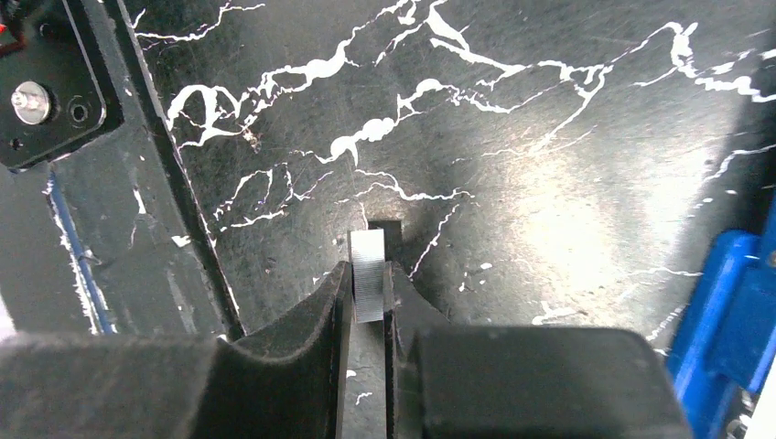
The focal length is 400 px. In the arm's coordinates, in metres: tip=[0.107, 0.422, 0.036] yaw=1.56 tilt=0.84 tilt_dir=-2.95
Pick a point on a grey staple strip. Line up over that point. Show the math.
Grey staple strip: pixel (367, 241)
Spot straight below the gripper: (378, 263)
Offset right in the image ≈ -0.001 m
Offset up in the image ≈ 0.010 m
Image right, in the arm's axes = (cos(yaw), sin(yaw)) = (cos(1.56), sin(1.56)) = (0.011, 1.000)
Image up, in the arm's axes = (-sin(yaw), cos(yaw)) = (-1.000, 0.011)
Move = offset right × image right + offset up × image up = -0.001 × (0.011, 1.000) + 0.010 × (-1.000, 0.011) = (-0.010, -0.001) m
Goal = tip + move = (0.107, 0.422) + (-0.010, -0.001) = (0.097, 0.421) m
Distance to move = √((-0.010)² + (-0.001)²) = 0.010 m
Lined up before moving (within 0.02 m)? 0.010 < 0.02, so yes
